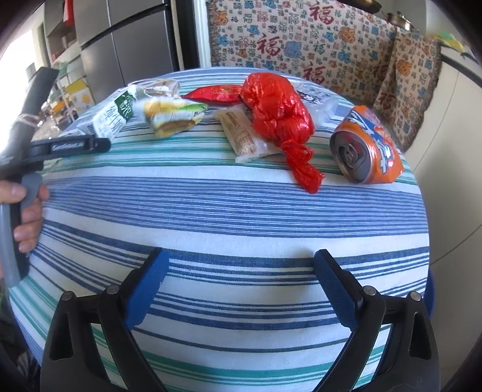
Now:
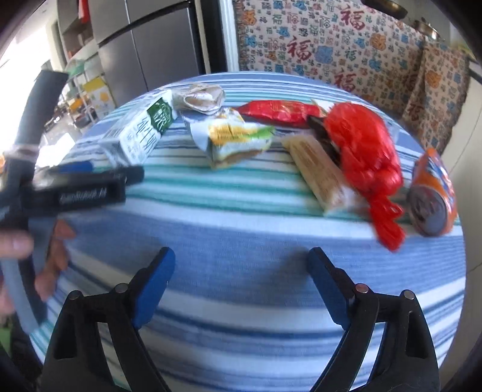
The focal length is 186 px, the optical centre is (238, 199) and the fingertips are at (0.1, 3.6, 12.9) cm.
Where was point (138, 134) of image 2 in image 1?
[107, 119]
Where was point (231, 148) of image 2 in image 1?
[162, 118]
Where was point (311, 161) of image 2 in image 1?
[231, 124]
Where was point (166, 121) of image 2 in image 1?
[130, 110]
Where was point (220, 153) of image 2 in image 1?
[154, 123]
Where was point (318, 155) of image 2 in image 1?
[238, 119]
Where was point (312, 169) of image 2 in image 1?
[232, 130]
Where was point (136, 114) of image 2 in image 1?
[106, 103]
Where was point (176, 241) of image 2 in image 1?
[122, 189]
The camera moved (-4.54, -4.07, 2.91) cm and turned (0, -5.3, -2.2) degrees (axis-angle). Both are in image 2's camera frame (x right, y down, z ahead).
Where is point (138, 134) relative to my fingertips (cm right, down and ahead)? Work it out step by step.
Match in image 1: (107, 119)
Lens distortion: too large to triangulate
Depth ~ 16.2 cm
Right of the camera ~ -10.3 cm
Down from the camera ~ -6.6 cm
From the fingertips = (right, down, depth) - fingertips = (-10.3, -6.6, 16.2) - (0.1, 3.6, 12.9) = (-10.4, -10.2, 3.3) cm
Between the fingers? no
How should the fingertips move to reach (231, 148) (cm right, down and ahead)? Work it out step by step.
Match in image 1: (162, 118)
Lens distortion: too large to triangulate
Depth ~ 13.5 cm
Right of the camera = (x - centre x) * depth / focal length = (231 - 238) * 13.5 / 186 = -0.5 cm
Down from the camera = (y - centre y) * depth / focal length = (148 - 199) * 13.5 / 186 = -3.7 cm
From the fingertips = (right, down, depth) - fingertips = (-0.5, -3.7, 13.5) - (0.1, 3.6, 12.9) = (-0.6, -7.3, 0.6) cm
Between the fingers? no
